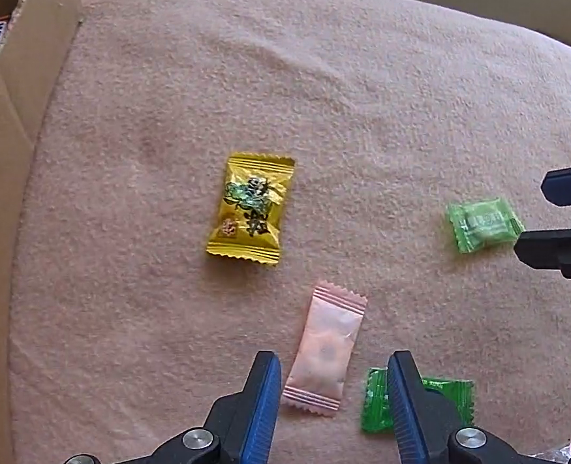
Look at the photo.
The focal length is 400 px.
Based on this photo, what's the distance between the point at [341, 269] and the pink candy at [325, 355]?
3.6 cm
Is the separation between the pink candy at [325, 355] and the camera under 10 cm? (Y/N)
N
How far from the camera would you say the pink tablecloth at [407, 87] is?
20.2 cm
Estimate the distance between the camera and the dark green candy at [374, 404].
13.9 cm
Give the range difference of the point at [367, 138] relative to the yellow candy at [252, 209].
3.3 cm
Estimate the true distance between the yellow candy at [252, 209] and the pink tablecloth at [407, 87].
11.6 cm
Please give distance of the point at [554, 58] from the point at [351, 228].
24.3 cm
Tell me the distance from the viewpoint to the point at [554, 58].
24.5 cm
